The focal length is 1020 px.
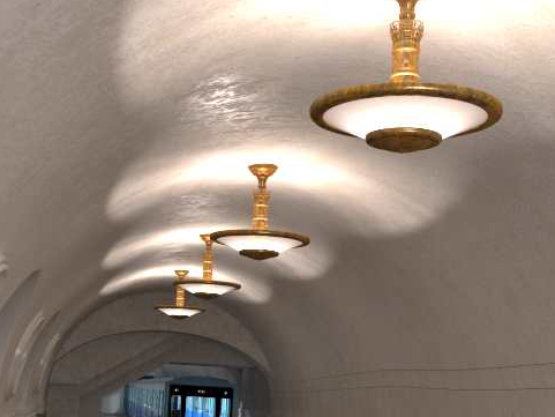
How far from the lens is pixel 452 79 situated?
724cm

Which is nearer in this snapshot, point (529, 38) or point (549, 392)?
point (529, 38)

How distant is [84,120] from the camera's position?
6.31 metres

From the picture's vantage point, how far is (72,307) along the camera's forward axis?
58.3ft

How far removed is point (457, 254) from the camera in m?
10.6

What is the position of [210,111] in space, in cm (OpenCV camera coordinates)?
(-52, -75, 797)

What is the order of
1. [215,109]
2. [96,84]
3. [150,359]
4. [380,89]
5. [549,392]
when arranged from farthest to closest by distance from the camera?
1. [150,359]
2. [549,392]
3. [215,109]
4. [96,84]
5. [380,89]

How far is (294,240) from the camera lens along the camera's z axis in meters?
10.1

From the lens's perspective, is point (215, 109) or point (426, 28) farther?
point (215, 109)

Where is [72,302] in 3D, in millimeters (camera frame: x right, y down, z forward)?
(-3412, 1549, 16758)

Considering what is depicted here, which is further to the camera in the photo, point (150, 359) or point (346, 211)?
point (150, 359)

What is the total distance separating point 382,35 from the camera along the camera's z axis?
6.65m

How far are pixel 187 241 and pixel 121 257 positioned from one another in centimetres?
108

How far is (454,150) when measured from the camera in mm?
8544

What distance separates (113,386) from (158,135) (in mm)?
19098

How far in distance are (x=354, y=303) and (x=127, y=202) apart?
5341 mm

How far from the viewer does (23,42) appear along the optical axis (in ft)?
14.0

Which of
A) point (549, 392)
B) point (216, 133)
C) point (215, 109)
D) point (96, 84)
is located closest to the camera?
point (96, 84)

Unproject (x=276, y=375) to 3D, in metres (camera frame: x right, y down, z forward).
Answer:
(-0.02, 3.93, 24.02)

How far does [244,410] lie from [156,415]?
4.60 meters

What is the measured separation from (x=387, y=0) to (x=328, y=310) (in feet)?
35.7

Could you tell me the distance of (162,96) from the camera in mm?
6950

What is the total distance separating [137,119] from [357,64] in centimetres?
157
